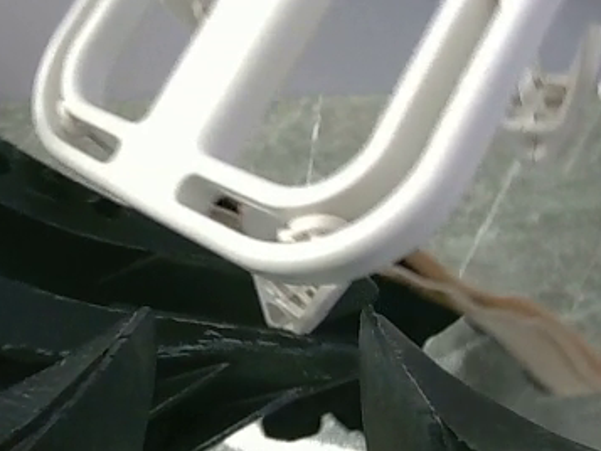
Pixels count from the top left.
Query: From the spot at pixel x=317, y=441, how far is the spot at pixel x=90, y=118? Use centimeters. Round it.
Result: Somewhere around 44 cm.
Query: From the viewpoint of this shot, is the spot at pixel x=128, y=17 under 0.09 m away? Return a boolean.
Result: false
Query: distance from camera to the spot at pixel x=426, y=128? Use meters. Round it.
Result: About 0.13 m from the camera.
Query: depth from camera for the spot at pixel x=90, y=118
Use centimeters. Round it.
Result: Approximately 18 cm.
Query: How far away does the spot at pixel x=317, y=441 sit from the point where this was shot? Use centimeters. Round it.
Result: Roughly 56 cm.
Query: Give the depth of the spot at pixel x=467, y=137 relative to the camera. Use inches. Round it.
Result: Approximately 5 in.
